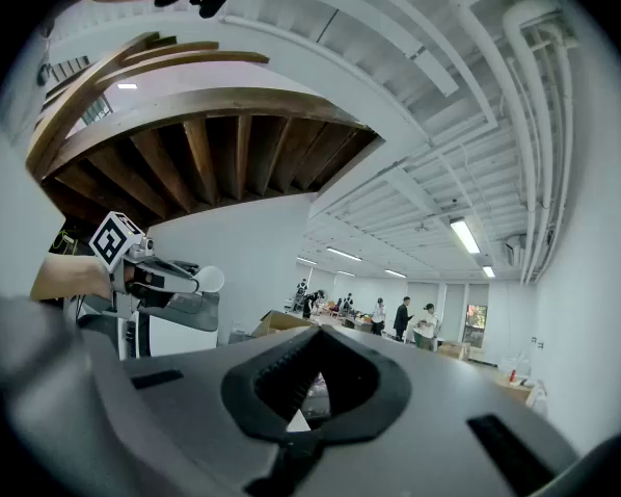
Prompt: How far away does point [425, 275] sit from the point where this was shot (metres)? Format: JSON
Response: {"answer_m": 4.144}

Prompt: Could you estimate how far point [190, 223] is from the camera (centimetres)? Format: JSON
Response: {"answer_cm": 147.8}

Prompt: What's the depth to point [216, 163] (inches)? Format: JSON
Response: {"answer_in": 42.0}

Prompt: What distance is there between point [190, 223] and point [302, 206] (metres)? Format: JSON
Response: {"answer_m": 1.389}

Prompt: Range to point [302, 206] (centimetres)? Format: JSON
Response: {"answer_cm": 211.4}

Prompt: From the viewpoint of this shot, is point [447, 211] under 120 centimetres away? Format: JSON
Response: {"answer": false}

